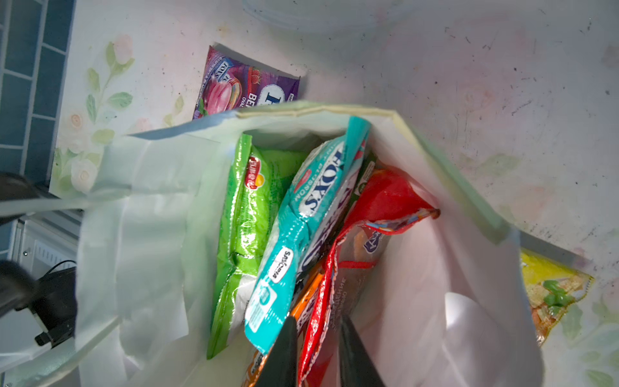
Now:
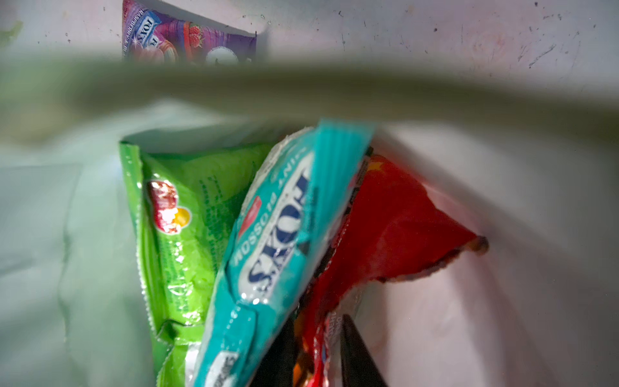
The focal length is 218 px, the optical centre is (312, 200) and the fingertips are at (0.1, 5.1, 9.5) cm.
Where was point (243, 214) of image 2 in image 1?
[297, 180]
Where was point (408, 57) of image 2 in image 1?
[414, 101]
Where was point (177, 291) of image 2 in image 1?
[245, 230]
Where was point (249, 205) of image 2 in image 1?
[301, 175]
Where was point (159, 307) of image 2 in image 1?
[232, 240]
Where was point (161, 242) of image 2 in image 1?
[244, 194]
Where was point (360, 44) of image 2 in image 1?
[377, 89]
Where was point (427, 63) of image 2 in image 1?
[429, 106]
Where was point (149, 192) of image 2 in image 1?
[248, 162]
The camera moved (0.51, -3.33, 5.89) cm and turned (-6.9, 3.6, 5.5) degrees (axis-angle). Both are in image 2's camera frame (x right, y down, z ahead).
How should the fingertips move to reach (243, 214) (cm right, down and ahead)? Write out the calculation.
In image 1: (297, 180)
Lens distortion: small
Without the rotation = (297, 180) rotated by (6.9, -3.6, -5.5) degrees = (280, 155)
Shift in y = 155 - 214 = -59 px
Pixels from centre = 155 - 200 = -45 px
Depth = (focal length * move down - pixels from centre * move ahead) / shift = (218 * (-3.33) - (-45) * 5.89) / (-59) = (-725.94 - (-265.05)) / (-59) = -460.89 / (-59) = 7.8 cm
Right of the camera = (x - centre x) * depth / focal length = (243 - 312) * 7.8 / 218 = -2.5 cm
Down from the camera = (y - centre y) * depth / focal length = (214 - 200) * 7.8 / 218 = 0.5 cm
Offset = (right, down, depth) - fingertips = (-2.5, 0.5, 7.8) - (0.1, 5.1, 9.5) = (-2.6, -4.6, -1.7) cm
Is that point where the fingertips would close? no
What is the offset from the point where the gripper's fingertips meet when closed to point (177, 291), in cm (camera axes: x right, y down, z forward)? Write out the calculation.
In image 1: (245, 230)
Lens distortion: small
Without the rotation = (245, 230) rotated by (6.9, -3.6, -5.5) degrees = (233, 211)
Shift in y = 211 - 291 = -80 px
Pixels from centre = 211 - 200 = 11 px
Depth = (focal length * move down - pixels from centre * move ahead) / shift = (218 * (-3.33) - 11 * 5.89) / (-80) = (-725.94 - 64.79) / (-80) = -790.73 / (-80) = 9.9 cm
Right of the camera ~ -6.1 cm
Down from the camera ~ 3.9 cm
Offset = (right, down, depth) - fingertips = (-6.1, 3.9, 9.9) - (0.1, 5.1, 9.5) = (-6.2, -1.2, 0.4) cm
Is that point where the fingertips would close? no
